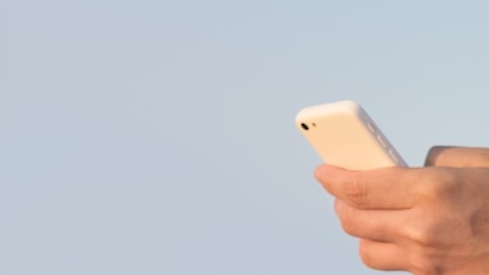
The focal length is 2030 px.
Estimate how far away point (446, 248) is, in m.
0.900
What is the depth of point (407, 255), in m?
0.910
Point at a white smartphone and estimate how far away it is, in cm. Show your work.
Location: (347, 136)
Edge pixels: (299, 112), (405, 165)
Span in pixels = √((405 - 299)² + (165 - 112)²) = 119 px
Physical span ≈ 5.4 cm
Distance from the camera = focal length × physical span / span in pixels = 2030 × 5.4 / 119 = 92.1 cm
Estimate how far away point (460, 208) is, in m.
0.896
